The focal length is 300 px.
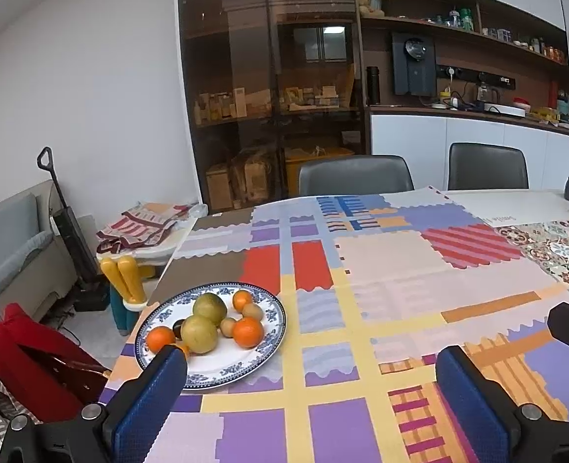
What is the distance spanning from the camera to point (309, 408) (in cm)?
27.2

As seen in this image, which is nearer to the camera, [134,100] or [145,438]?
[145,438]

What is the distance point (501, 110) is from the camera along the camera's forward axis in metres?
1.199

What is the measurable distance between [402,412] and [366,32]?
1.827m

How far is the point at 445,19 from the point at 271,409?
2053 mm

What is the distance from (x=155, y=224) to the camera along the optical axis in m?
1.505

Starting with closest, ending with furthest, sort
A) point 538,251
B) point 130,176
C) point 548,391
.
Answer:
1. point 548,391
2. point 538,251
3. point 130,176

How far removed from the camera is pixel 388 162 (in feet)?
2.999

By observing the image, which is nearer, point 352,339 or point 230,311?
point 352,339

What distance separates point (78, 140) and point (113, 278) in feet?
3.416

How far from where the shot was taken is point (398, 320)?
37.5cm

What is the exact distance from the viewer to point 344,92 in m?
1.362

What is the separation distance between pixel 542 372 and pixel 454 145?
98.1 cm

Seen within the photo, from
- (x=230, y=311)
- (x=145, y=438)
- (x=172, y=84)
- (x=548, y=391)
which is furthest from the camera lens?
(x=172, y=84)

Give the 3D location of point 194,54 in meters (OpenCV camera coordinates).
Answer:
(-0.458, -0.878, 1.276)

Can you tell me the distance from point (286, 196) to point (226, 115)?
0.508 m

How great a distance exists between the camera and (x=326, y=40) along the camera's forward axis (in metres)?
1.297

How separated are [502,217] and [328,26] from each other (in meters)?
1.192

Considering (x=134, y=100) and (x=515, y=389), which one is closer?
(x=515, y=389)

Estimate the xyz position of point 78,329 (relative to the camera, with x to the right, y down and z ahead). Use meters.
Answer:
(-1.338, 0.579, 1.548)

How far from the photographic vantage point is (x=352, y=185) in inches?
35.76

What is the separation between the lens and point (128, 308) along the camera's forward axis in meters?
1.330

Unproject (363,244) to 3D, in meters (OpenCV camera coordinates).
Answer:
(0.156, 0.024, 0.591)
